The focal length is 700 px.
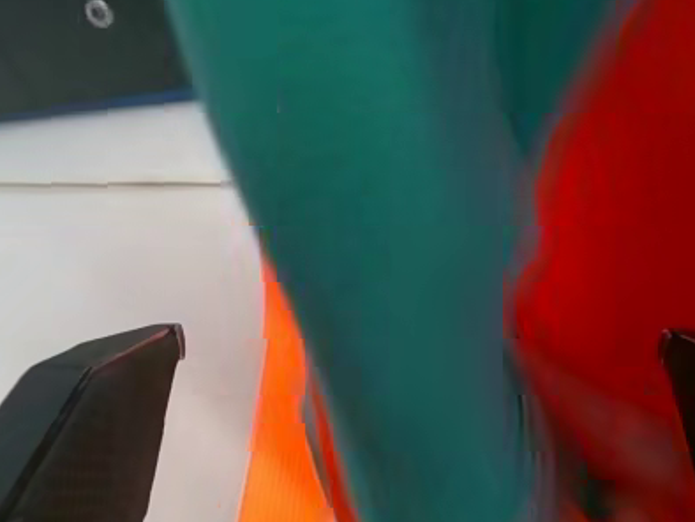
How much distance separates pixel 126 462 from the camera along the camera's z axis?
80mm

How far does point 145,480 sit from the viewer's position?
88 millimetres

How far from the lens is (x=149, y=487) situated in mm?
90

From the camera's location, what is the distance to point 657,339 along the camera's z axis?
0.079 metres

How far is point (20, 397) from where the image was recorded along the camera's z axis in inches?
2.83
